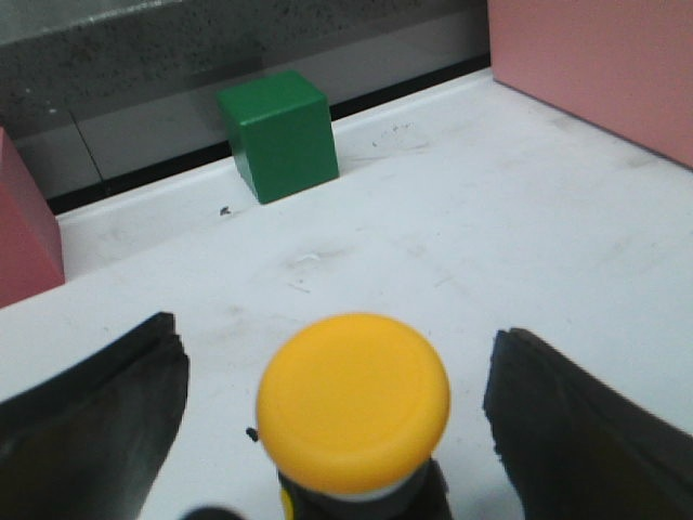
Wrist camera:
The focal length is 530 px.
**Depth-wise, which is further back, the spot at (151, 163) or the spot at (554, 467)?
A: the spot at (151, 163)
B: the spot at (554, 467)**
A

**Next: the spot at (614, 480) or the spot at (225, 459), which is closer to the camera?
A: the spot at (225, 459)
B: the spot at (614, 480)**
B

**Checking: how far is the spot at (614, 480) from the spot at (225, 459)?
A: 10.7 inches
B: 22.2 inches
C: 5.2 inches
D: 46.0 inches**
C

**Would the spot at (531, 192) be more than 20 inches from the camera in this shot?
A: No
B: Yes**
A

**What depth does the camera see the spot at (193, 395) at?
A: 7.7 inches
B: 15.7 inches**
A

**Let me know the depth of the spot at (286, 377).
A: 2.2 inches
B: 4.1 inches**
B

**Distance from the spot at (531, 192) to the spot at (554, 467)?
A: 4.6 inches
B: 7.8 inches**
B

